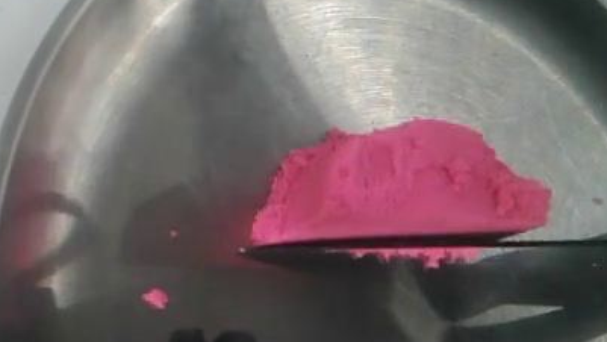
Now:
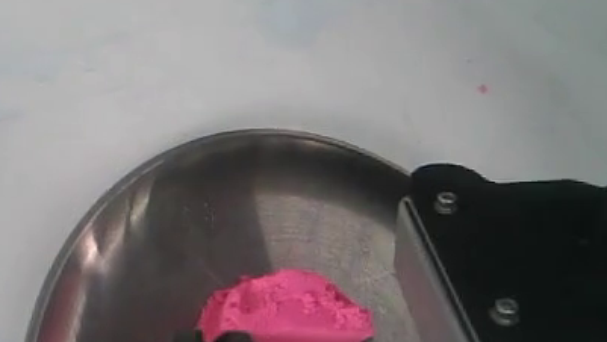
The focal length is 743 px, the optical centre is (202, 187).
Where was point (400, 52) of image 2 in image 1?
out of view
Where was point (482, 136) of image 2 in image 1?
out of view
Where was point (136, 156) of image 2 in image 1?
out of view
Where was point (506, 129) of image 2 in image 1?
out of view
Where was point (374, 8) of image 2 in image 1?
out of view
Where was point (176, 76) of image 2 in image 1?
out of view
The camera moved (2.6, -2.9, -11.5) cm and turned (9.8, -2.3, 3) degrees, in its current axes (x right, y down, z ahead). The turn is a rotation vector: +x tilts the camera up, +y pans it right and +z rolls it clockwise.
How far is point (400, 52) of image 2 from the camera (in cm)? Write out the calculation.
Match in image 1: out of view, so can't triangulate
Depth by eye ≈ 44.2 cm
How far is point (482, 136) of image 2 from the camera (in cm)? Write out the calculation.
Match in image 1: out of view, so can't triangulate
Depth by eye ≈ 43.2 cm
